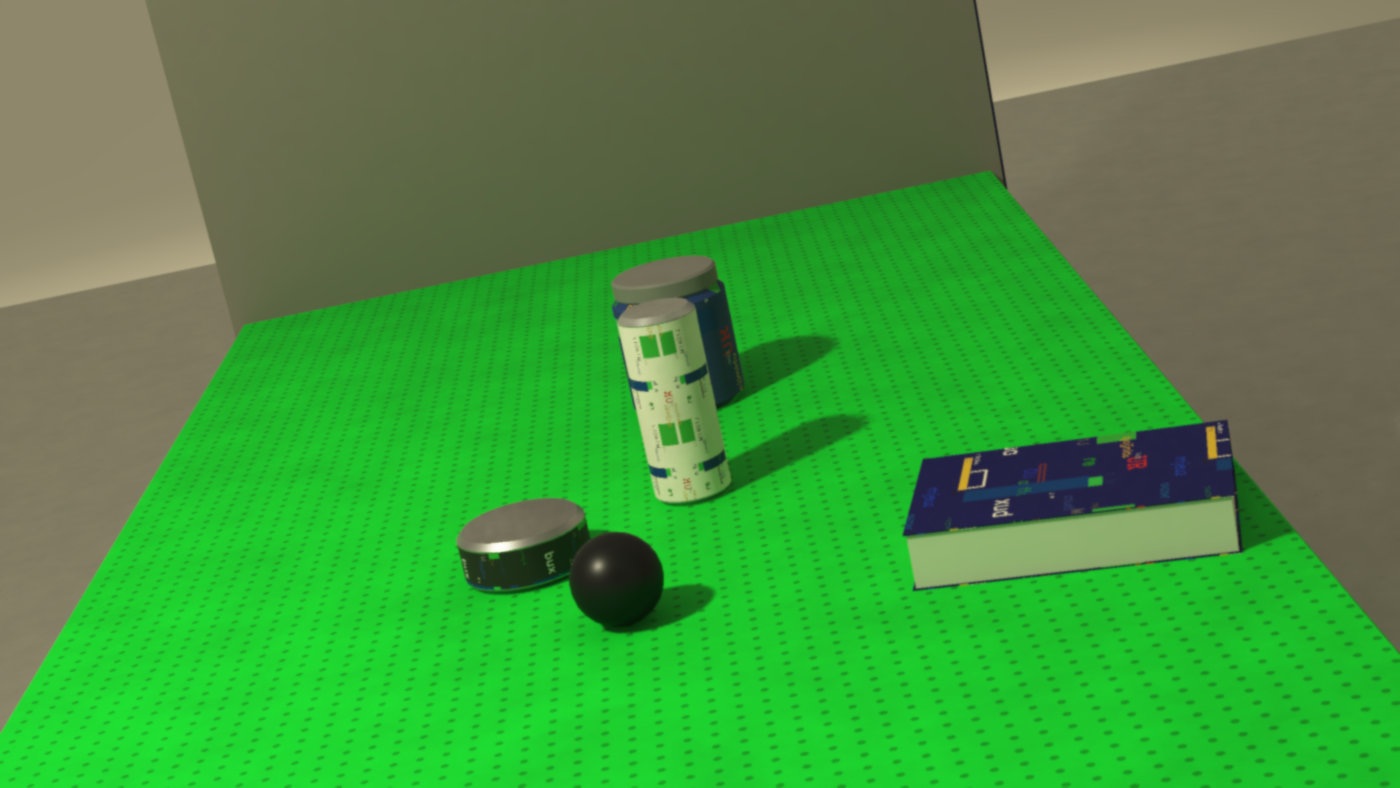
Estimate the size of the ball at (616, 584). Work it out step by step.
Physical size ≈ 5.5 cm
Edge pixels: (616, 532), (616, 626)
Apparent size = 626 - 532 = 94 px
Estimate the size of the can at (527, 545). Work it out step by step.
Physical size ≈ 8.3 cm
Edge pixels: (461, 562), (588, 530)
Apparent size = √((588 - 461)² + (562 - 530)²) = 131 px
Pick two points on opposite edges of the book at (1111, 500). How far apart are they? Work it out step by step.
Physical size ≈ 19.0 cm
Edge pixels: (905, 525), (1236, 486)
Apparent size = √((1236 - 905)² + (525 - 486)²) = 333 px
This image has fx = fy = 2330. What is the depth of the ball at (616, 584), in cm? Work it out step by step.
Depth = focal length · physical size / apparent size = 2330 · 5.5 / 94 = 136.3 cm
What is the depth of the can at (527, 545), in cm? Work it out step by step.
Depth = focal length · physical size / apparent size = 2330 · 8.3 / 131 = 147.6 cm
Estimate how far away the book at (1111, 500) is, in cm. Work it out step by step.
Depth = focal length · physical size / apparent size = 2330 · 19.0 / 333 = 132.9 cm
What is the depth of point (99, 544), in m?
3.889
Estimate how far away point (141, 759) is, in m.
1.344
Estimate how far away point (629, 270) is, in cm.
180.0
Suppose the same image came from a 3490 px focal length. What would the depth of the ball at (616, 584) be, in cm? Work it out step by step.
Depth = focal length · physical size / apparent size = 3490 · 5.5 / 94 = 204.2 cm
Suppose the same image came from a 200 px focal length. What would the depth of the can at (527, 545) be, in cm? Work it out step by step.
Depth = focal length · physical size / apparent size = 200 · 8.3 / 131 = 12.7 cm
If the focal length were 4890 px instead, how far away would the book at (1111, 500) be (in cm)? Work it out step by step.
Depth = focal length · physical size / apparent size = 4890 · 19.0 / 333 = 279.0 cm
